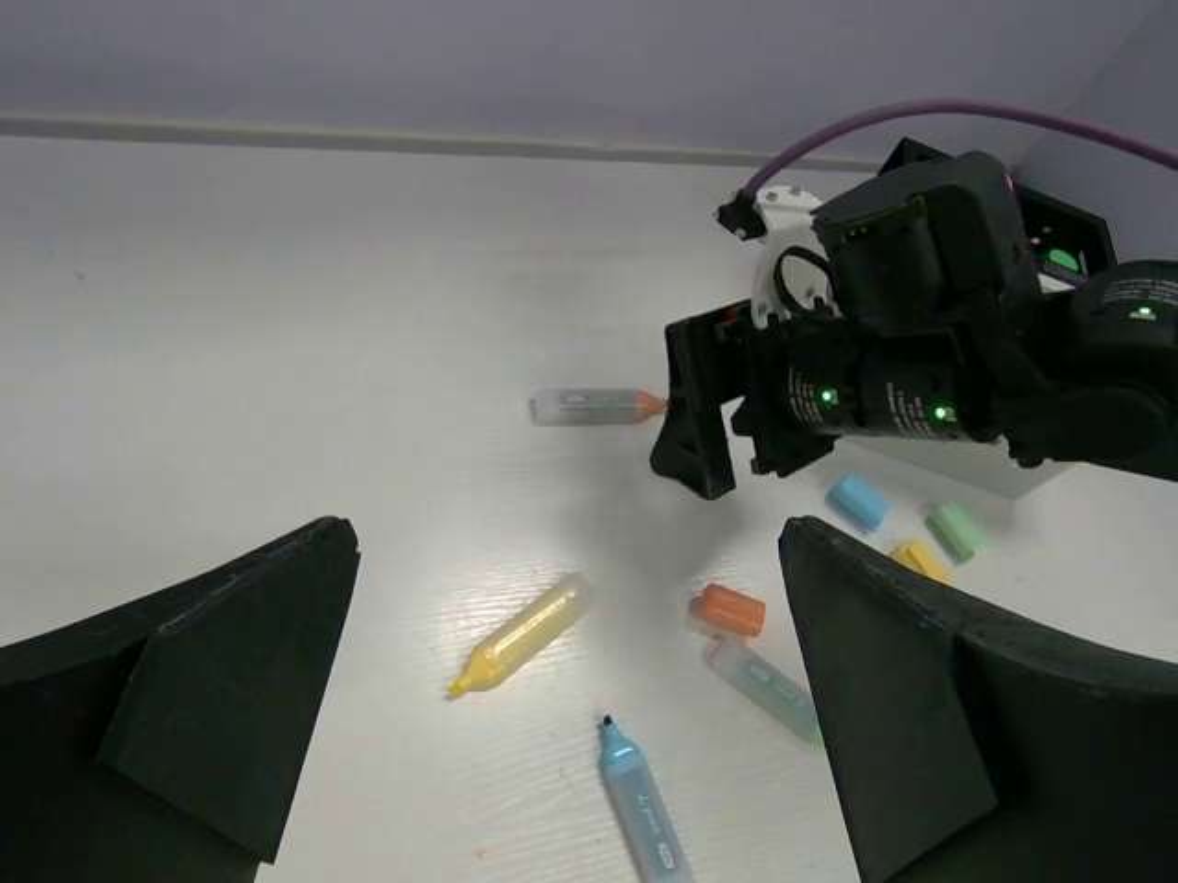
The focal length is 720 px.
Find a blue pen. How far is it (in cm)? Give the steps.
Position in the image: (656, 847)
Edges: (618, 812), (660, 794)
Apparent size = √((660 − 618)² + (812 − 794)²) = 46 px
Physical size ≈ 2.4 cm
Depth = focal length × physical size / apparent size = 720 × 2.4 / 46 = 37.6 cm
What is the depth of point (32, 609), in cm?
36.1
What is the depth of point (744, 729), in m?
0.429
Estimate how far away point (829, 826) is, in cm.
41.2
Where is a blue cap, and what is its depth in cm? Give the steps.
Position in the image: (853, 495)
Edges: (837, 484), (882, 519)
Apparent size = √((882 − 837)² + (519 − 484)²) = 57 px
Physical size ≈ 4.0 cm
Depth = focal length × physical size / apparent size = 720 × 4.0 / 57 = 50.5 cm
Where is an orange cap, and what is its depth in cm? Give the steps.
Position in the image: (722, 607)
Edges: (699, 598), (762, 623)
Apparent size = √((762 − 699)² + (623 − 598)²) = 68 px
Physical size ≈ 4.3 cm
Depth = focal length × physical size / apparent size = 720 × 4.3 / 68 = 45.5 cm
